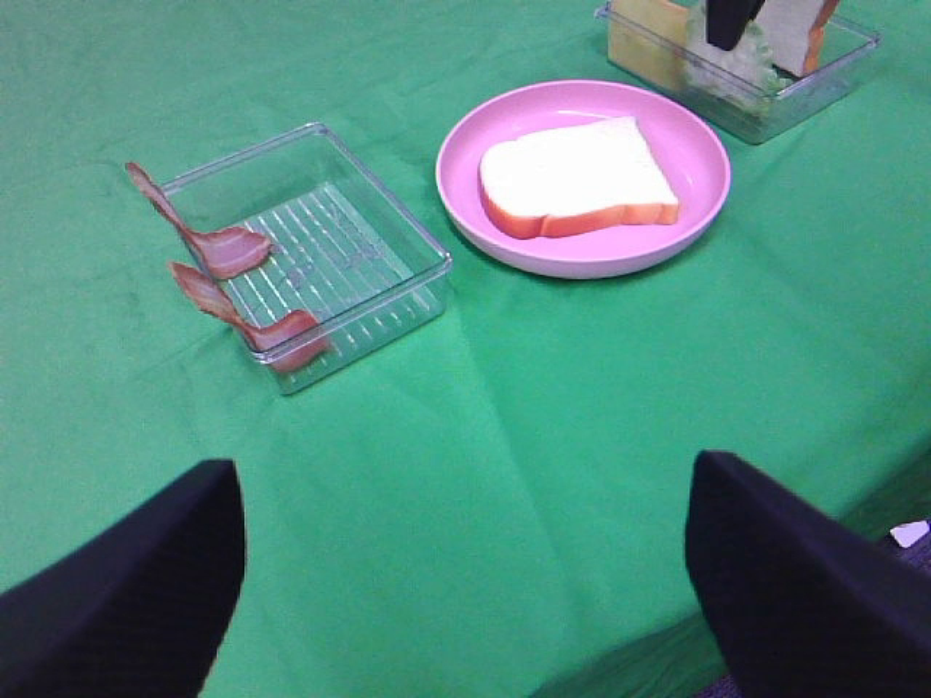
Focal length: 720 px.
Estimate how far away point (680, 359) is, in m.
0.443
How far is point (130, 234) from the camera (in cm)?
55.0
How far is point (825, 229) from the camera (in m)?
0.508
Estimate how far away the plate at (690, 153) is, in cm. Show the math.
Real size ≈ 20.7 cm
Opposite edges: (437, 179), (729, 179)
Apparent size = 729 - 437 = 292 px
Distance = focal length · real size / apparent size = 720 · 20.7 / 292 = 51.0 cm
